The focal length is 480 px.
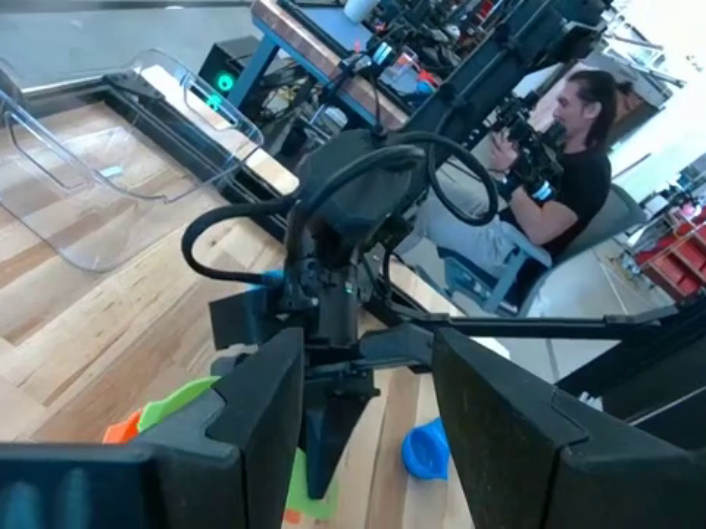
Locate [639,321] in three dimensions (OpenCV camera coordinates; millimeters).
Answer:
(350, 70, 596)

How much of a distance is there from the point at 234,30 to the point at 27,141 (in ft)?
12.762

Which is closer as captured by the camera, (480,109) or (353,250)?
(353,250)

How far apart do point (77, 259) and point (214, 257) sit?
0.491 ft

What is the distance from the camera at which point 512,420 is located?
0.232 feet

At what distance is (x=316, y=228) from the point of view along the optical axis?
0.313m

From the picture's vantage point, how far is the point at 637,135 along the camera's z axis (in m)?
5.028

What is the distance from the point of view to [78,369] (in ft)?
1.153

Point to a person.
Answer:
(564, 132)

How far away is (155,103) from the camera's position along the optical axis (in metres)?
0.628

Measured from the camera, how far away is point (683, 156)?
16.403 feet

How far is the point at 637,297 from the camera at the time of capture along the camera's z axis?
549.4 cm

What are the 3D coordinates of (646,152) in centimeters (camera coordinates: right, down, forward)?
(303.6, -116.5, 505.5)

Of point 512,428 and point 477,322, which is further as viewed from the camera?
point 477,322

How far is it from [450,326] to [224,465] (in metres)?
0.621

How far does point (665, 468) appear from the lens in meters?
0.044

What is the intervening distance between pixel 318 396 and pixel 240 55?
215.6cm

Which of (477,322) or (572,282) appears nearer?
(477,322)
